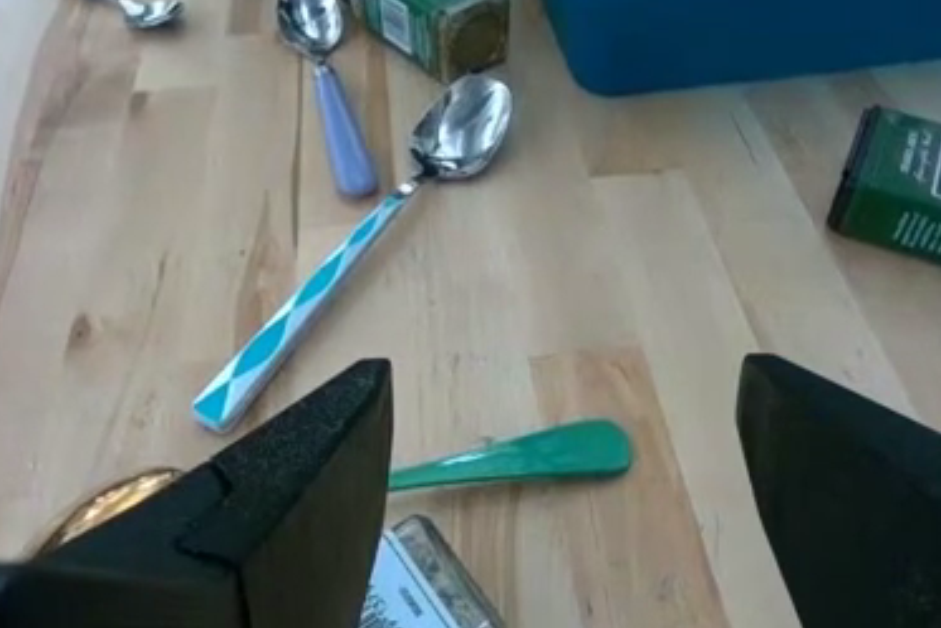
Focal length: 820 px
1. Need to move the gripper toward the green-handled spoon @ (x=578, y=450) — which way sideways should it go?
right
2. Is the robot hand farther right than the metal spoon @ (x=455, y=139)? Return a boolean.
true
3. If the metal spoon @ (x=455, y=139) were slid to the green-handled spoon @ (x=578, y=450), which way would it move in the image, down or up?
down
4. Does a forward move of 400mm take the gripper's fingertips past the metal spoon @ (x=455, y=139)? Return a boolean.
true
